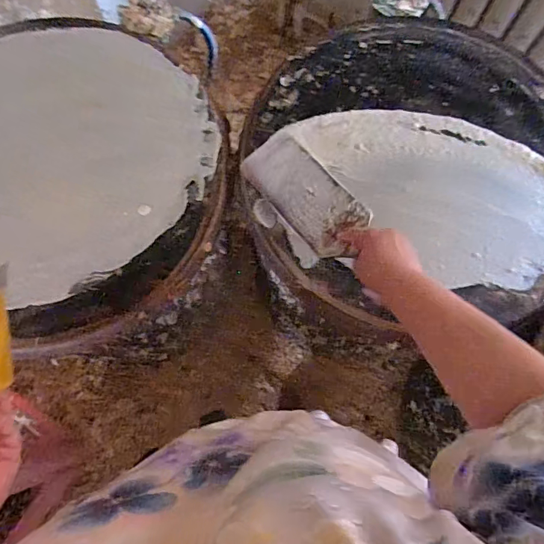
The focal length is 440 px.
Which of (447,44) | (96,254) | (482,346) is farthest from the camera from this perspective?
(447,44)

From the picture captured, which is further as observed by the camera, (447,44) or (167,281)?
(447,44)

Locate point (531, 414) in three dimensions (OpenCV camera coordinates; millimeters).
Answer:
(189, 104, 321)

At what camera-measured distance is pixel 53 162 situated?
0.682 meters

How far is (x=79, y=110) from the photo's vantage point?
2.298ft

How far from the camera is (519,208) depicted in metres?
0.697

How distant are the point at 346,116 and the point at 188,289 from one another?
1.251 ft

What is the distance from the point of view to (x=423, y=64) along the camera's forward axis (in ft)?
2.508

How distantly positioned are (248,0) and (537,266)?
134.4cm

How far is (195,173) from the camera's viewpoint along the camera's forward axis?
703mm

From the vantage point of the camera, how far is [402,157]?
0.703 m

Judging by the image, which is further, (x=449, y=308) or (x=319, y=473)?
(x=449, y=308)

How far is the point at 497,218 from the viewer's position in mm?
694

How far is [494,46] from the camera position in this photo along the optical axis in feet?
2.485

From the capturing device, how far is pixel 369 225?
0.635 metres

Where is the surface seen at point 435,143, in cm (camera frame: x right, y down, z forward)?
(26.5, -20.8, 71.4)

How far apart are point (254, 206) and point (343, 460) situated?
0.484 metres

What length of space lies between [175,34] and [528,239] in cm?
73.6

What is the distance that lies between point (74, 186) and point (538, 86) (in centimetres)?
77.9

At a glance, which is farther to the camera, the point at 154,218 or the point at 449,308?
the point at 154,218

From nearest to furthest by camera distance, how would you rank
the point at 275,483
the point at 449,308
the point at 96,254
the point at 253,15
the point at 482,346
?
the point at 275,483, the point at 482,346, the point at 449,308, the point at 96,254, the point at 253,15

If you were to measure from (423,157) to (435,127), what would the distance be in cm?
6.2

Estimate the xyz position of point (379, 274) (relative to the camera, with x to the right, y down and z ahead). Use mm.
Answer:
(139, 3, 571)
